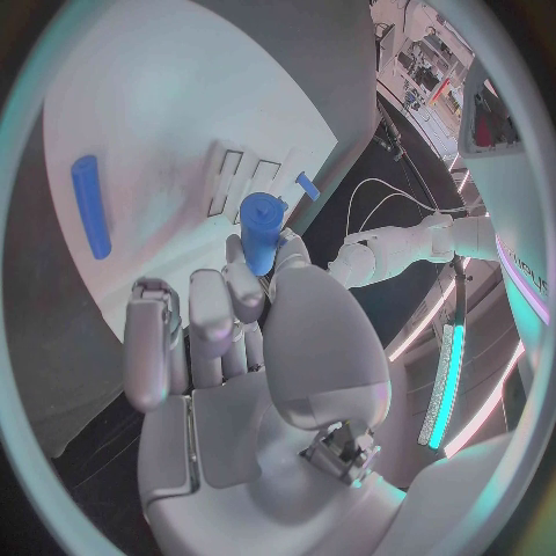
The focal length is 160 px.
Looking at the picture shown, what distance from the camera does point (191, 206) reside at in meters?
0.12

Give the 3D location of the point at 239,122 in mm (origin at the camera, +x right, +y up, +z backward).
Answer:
(-26, 99, -100)

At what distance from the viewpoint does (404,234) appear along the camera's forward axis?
0.31 m

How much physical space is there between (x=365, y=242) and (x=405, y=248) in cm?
11.8

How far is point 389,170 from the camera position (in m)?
0.51

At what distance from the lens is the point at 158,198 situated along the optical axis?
91mm

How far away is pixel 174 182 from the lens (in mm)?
94

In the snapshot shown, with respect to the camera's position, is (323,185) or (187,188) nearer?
(187,188)

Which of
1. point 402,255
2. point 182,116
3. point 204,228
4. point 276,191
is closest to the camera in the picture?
point 182,116

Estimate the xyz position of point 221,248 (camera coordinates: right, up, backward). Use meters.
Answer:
(-0.074, 0.033, -0.221)

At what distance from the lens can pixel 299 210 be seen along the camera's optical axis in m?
0.42

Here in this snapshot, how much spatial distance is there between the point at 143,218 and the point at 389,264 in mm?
449

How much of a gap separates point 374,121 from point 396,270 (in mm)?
390

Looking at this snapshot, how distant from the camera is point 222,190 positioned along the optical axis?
0.13 meters

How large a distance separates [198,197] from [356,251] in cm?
32.4

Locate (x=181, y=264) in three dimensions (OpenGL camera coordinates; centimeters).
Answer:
(-10.8, 1.1, -16.7)

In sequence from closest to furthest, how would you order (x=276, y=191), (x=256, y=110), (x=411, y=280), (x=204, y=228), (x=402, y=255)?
(x=256, y=110)
(x=204, y=228)
(x=276, y=191)
(x=402, y=255)
(x=411, y=280)

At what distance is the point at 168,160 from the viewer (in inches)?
3.11

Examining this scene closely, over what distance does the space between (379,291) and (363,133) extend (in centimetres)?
85.0

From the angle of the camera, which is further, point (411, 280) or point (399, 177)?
point (411, 280)

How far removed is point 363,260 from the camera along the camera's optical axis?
0.32 metres

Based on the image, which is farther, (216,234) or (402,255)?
(402,255)

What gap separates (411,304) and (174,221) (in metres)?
1.30
